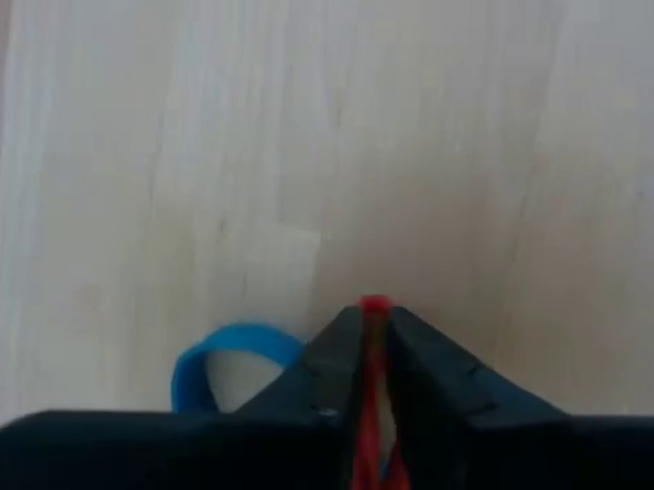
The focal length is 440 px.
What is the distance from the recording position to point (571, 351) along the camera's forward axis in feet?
0.335

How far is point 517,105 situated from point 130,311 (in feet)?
0.361

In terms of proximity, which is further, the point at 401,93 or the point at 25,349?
the point at 25,349

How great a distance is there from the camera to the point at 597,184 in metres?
0.099

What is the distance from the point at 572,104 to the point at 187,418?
0.103 metres

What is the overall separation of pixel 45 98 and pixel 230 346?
0.270ft

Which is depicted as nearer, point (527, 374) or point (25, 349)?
point (527, 374)

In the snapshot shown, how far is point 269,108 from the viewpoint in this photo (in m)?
0.109

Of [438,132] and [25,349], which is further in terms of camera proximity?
[25,349]

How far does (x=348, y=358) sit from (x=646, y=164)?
0.081 metres

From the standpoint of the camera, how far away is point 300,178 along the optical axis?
0.109 m

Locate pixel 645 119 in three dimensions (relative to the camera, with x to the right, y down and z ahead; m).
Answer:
(0.071, -0.028, 0.096)

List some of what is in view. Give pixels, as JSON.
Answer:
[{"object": "red rubber band", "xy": [371, 312]}]

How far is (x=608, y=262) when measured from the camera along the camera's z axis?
0.099m

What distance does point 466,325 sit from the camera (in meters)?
0.105

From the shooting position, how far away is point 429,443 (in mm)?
71

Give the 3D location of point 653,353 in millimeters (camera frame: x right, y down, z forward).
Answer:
(75, 25, 99)

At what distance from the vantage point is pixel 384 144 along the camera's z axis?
0.105 meters
